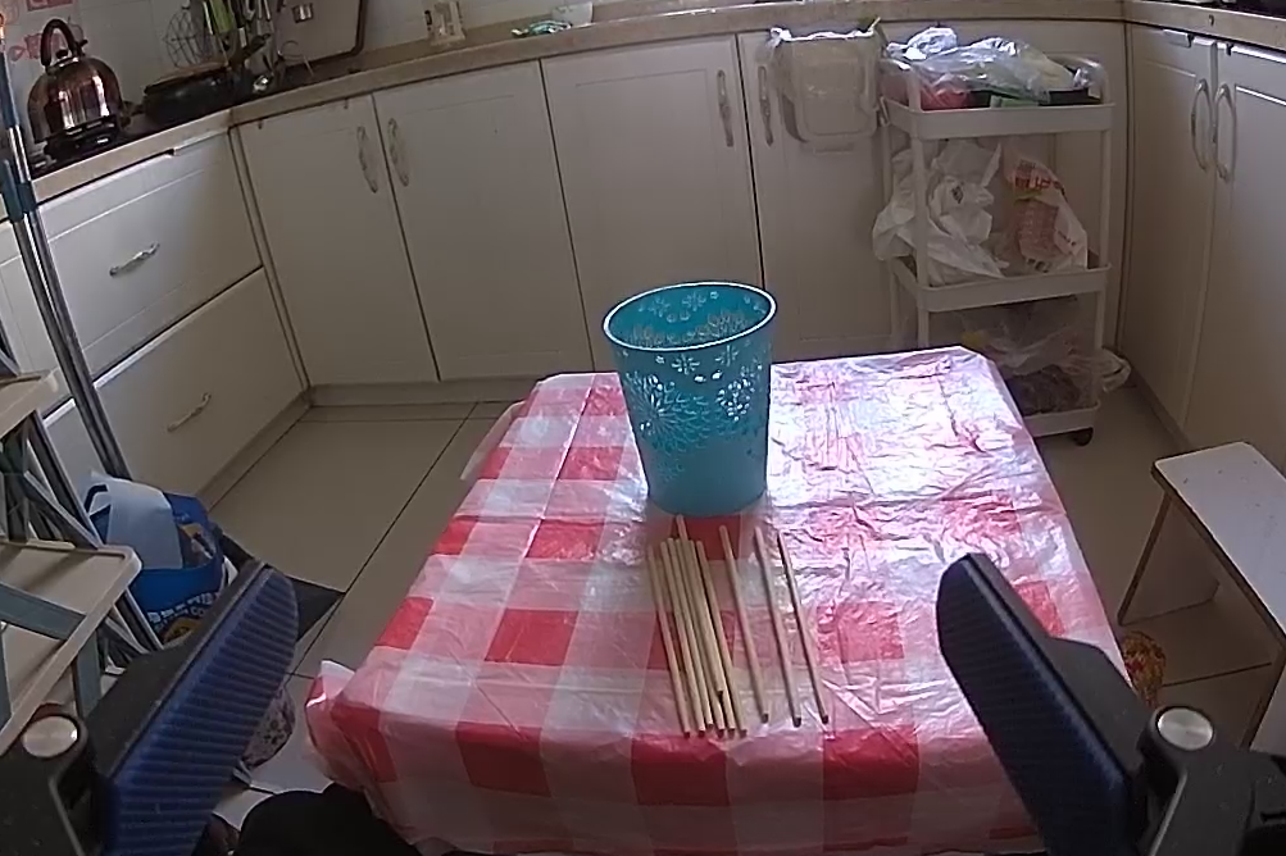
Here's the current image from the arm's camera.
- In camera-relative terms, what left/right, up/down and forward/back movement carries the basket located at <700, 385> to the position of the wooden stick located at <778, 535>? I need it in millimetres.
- Right: 65 millimetres, down: 118 millimetres and forward: 21 millimetres
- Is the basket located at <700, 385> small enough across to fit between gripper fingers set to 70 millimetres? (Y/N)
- N
